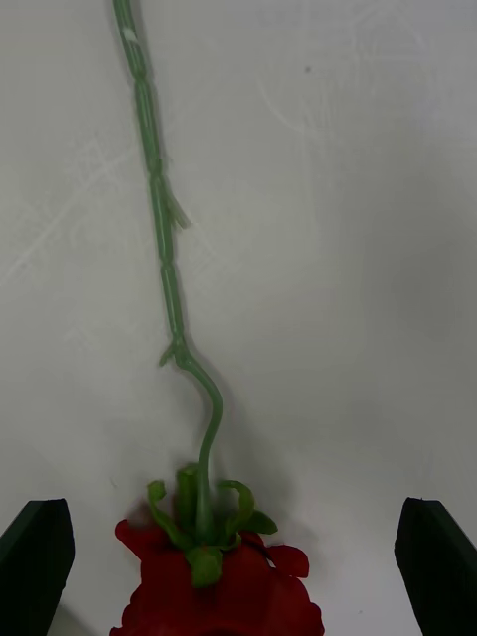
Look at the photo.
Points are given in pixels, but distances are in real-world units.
d(the spot at (372, 124), the spot at (257, 231)) ... 6 centimetres.
the spot at (257, 231) depth ... 16 centimetres.
depth reading for the spot at (372, 124) ... 15 centimetres.
